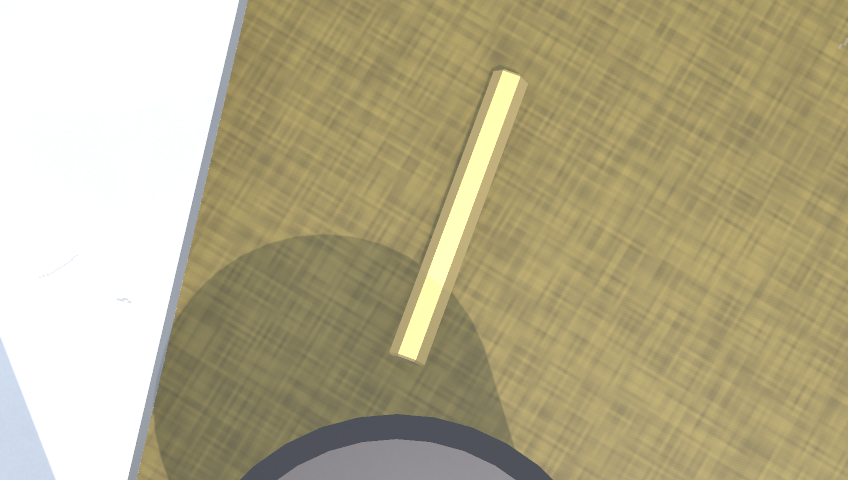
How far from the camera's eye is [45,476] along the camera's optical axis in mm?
417

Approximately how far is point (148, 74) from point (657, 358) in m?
0.120

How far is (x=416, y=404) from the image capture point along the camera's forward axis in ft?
1.422

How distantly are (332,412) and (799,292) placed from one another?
0.328 ft

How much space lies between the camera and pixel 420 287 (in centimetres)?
43.1

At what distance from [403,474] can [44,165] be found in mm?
148

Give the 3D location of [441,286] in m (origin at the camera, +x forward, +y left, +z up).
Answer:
(0.431, -0.004, -0.009)

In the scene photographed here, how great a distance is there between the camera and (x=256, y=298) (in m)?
0.437

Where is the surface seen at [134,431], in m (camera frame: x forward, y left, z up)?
(0.419, 0.058, -0.038)

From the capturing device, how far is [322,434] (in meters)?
0.313

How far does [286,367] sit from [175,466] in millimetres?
30

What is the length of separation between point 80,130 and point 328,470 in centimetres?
14.3

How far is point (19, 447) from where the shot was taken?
1.372 ft

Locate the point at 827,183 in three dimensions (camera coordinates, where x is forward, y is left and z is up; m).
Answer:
(0.442, -0.085, 0.012)

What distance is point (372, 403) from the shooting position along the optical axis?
0.433m

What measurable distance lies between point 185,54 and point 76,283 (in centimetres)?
5.2

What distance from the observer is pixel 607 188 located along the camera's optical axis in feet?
1.447

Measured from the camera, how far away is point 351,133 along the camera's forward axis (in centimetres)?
44.3
